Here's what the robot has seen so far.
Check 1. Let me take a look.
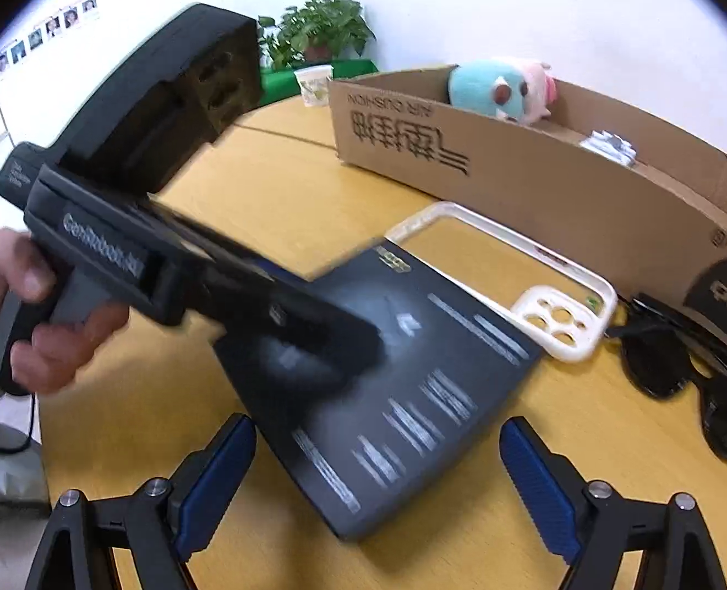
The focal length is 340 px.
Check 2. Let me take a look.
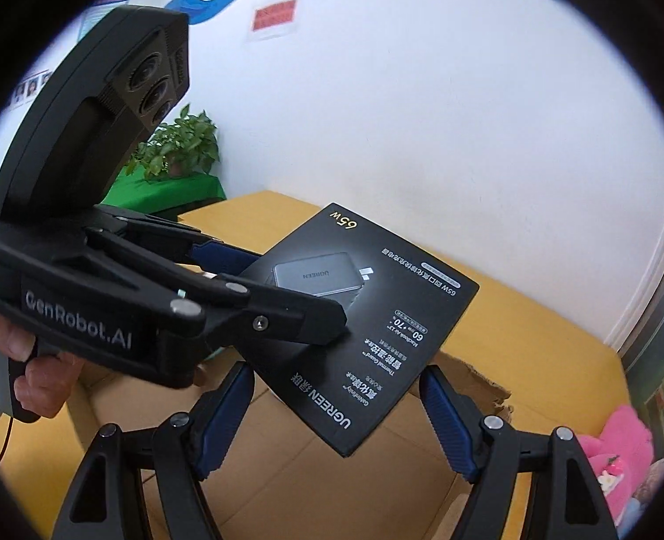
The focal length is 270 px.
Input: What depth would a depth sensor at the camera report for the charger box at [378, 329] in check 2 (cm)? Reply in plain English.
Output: I'd say 12.0 centimeters.
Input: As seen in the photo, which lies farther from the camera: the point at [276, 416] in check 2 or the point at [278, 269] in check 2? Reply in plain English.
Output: The point at [276, 416] in check 2, I'd say.
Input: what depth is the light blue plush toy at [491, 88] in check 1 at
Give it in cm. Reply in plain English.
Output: 33.5 centimeters or so.
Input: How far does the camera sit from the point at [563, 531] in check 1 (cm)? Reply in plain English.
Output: It's 5.8 centimeters away.
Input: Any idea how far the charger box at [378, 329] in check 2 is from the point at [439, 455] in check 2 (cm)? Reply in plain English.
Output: Roughly 24.9 centimeters in a straight line.
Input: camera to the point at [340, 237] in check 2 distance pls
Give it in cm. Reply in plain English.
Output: 15.3 centimeters or so.
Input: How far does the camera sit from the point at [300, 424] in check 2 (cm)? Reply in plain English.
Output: Close to 27.2 centimeters.
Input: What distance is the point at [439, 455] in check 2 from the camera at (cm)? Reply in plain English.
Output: About 24.4 centimeters.
